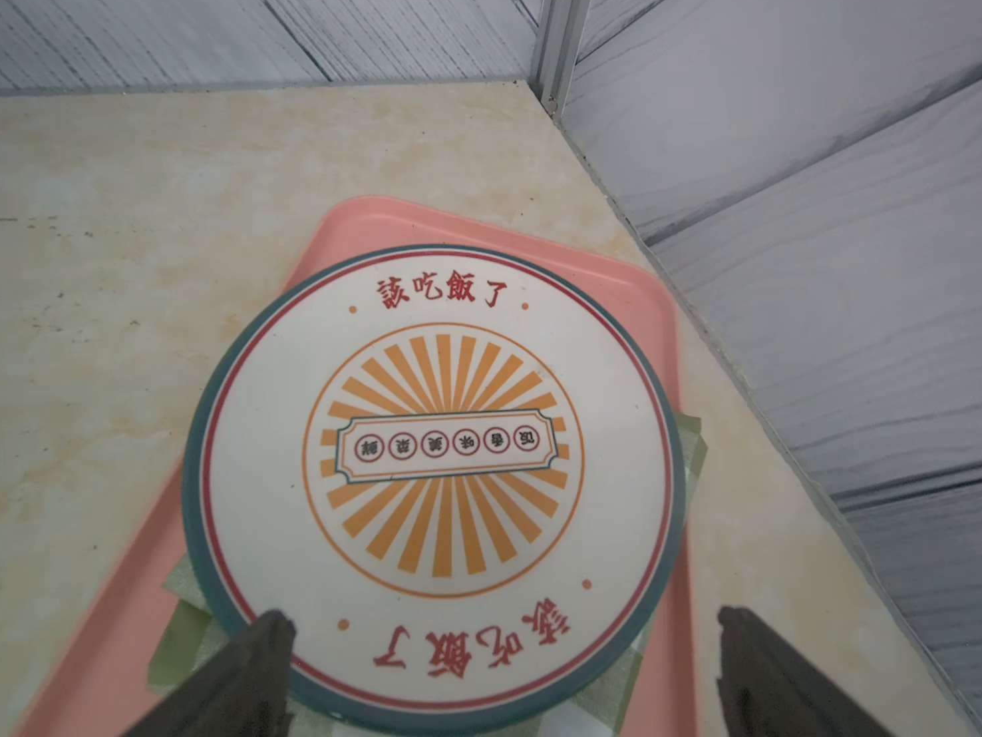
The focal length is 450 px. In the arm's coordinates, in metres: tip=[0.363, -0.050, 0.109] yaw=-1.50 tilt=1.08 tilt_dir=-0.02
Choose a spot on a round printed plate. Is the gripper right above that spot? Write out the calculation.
Round printed plate: at (440, 458)
Spot straight below the gripper: (479, 646)
Error right in the picture ≈ -0.020 m
Error up in the picture ≈ 0.063 m
Picture right, in the arm's axes = (cos(yaw), sin(yaw)) = (cos(-1.50), sin(-1.50)) = (0.071, -0.997)
Picture up, in the arm's axes = (-sin(yaw), cos(yaw)) = (0.997, 0.071)
Move = error right × picture right + error up × picture up = -0.020 × (0.071, -0.997) + 0.063 × (0.997, 0.071) = (0.061, 0.024) m
Target = tip + move = (0.363, -0.050) + (0.061, 0.024) = (0.424, -0.026) m
Length of the move = √(0.061² + 0.024²) = 0.066 m
Lined up (within 0.02 m)? 0.066 ≥ 0.02, so no
